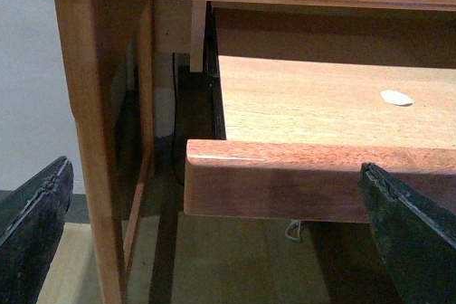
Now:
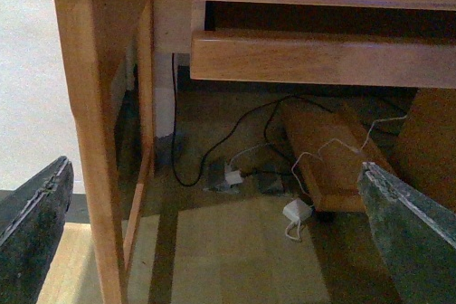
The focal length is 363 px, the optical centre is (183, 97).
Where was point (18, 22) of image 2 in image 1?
[18, 22]
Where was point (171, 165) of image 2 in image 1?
[171, 165]
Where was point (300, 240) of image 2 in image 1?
[301, 240]
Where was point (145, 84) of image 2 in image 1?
[145, 84]
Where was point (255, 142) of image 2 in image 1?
hidden
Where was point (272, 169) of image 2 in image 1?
hidden
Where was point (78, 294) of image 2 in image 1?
[77, 295]
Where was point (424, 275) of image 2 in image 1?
on the gripper
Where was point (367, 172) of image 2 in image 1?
on the gripper
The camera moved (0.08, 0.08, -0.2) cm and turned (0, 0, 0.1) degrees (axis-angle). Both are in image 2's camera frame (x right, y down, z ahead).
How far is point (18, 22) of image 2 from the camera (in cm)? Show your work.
Match in image 1: (18, 22)
Lens distortion: small
Without the rotation = (18, 22) rotated by (0, 0, -0.1) degrees = (18, 22)
Shift in x = 18 - 18 = 0 px, too small to triangulate
Estimated depth ≈ 66.3 cm
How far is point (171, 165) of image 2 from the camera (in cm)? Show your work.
Match in image 1: (171, 165)
Lens distortion: small
Without the rotation = (171, 165) rotated by (0, 0, -0.1) degrees = (171, 165)
Shift in x = 171 - 171 = 0 px, too small to triangulate
Estimated depth ≈ 120.5 cm
